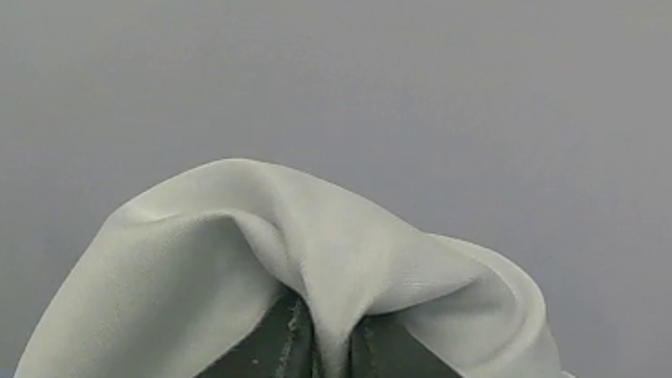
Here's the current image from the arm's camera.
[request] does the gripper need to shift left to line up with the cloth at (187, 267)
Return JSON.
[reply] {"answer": true}
